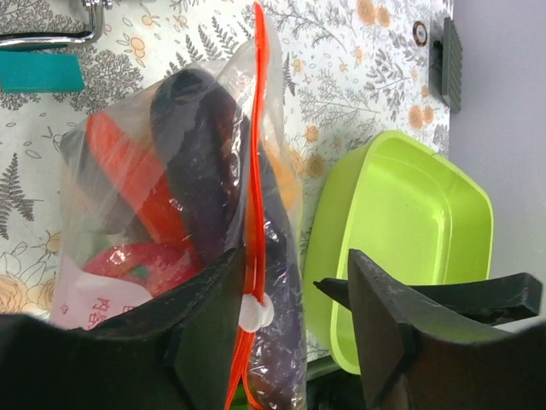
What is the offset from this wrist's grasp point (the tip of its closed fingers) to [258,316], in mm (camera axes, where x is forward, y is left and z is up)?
(2, 15, -26)

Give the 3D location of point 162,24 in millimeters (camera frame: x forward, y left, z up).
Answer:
(338, 99, 162)

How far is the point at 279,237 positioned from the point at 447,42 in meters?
0.608

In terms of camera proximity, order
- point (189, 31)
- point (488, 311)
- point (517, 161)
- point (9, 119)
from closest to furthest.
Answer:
point (488, 311) → point (9, 119) → point (189, 31) → point (517, 161)

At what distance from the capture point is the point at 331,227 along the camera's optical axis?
39.4 centimetres

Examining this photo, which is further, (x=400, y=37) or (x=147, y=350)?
(x=400, y=37)

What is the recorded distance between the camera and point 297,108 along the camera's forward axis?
1.423 ft

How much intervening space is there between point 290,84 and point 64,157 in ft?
0.821

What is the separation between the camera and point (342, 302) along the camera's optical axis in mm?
233

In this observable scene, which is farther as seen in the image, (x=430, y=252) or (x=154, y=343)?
(x=430, y=252)

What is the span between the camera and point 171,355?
0.067m

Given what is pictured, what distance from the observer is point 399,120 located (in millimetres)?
557

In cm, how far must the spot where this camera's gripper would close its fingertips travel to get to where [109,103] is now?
24.1

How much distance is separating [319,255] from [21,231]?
0.268m

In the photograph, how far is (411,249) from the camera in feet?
1.888

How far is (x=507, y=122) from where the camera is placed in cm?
60.7

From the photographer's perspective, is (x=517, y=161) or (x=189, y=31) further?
(x=517, y=161)

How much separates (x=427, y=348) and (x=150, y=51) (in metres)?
0.345

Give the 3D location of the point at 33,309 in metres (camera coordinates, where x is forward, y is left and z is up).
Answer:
(0.284, 0.178, -0.078)

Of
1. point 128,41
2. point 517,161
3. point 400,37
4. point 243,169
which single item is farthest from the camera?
point 517,161

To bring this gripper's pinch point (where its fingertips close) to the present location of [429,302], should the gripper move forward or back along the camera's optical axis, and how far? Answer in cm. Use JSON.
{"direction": "back", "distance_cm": 6.1}

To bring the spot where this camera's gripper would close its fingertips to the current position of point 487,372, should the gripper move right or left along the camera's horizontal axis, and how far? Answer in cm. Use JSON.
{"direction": "right", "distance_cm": 1.7}

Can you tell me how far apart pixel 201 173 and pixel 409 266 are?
50.6cm

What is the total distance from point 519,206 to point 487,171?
82mm

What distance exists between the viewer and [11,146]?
27.5 cm

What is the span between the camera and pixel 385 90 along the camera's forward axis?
534 millimetres

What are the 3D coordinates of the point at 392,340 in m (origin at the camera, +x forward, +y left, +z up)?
(0.074, -0.025, -0.028)
